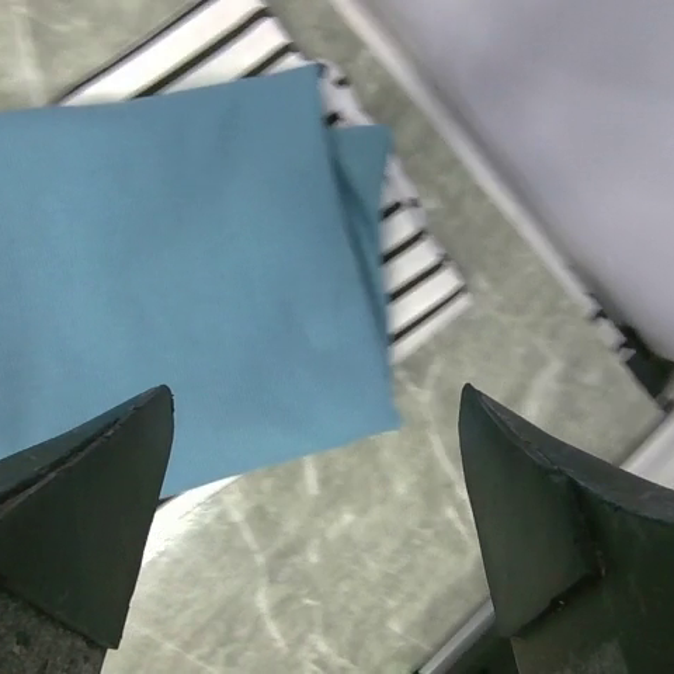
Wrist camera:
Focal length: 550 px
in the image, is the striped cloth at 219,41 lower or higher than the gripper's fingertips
Higher.

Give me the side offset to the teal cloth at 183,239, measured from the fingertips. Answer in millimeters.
Left by 64 mm.

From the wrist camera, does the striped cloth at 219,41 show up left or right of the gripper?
Left.

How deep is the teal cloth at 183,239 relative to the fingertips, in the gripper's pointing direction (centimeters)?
11.3 cm.

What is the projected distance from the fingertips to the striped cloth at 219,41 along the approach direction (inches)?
7.7 in.

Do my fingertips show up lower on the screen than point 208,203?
Yes.

